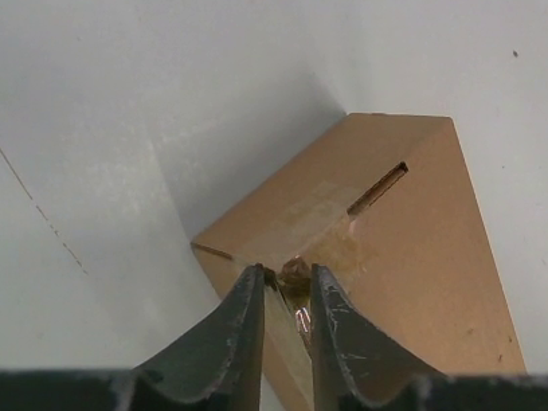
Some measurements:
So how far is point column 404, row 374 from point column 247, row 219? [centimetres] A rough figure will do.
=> I get 11 centimetres.
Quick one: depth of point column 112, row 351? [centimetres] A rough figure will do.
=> 17 centimetres.
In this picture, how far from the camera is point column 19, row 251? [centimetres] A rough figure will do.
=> Close to 15 centimetres.
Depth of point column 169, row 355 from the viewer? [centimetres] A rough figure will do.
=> Point column 169, row 355 sits about 9 centimetres away.
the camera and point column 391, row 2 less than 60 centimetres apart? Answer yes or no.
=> yes
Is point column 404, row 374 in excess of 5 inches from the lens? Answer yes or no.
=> no
